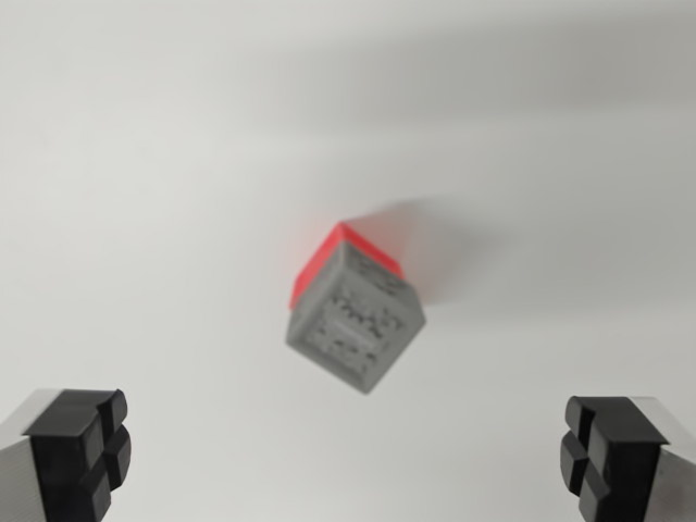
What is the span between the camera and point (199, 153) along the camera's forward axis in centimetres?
36.2

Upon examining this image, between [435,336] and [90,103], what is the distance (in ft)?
0.919

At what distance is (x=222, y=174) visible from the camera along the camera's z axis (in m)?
0.367

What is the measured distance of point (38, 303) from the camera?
39.2 centimetres

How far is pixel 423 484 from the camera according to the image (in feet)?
1.466

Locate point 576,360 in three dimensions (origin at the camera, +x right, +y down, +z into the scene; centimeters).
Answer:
(16.5, 7.3, 41.5)

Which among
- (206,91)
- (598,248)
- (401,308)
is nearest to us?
(401,308)

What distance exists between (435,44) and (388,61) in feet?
0.101

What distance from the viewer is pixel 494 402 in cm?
42.5

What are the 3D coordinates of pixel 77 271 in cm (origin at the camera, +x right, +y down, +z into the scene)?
(-19.4, 0.6, 38.6)

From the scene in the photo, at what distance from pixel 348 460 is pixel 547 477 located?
0.530ft

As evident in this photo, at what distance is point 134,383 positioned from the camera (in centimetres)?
41.3

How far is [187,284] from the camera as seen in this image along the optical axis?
39.0 cm

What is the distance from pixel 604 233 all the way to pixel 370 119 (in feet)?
0.592

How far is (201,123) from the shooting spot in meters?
0.356

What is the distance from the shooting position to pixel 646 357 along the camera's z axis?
415 millimetres

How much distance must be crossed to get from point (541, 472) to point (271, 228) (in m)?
0.290

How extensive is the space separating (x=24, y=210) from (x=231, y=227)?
0.449ft

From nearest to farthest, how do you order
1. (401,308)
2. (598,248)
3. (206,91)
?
(401,308) < (206,91) < (598,248)

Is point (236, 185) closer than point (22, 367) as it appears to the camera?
Yes

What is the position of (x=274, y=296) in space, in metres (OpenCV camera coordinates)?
(-0.059, 0.024, 0.394)

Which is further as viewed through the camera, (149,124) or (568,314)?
(568,314)
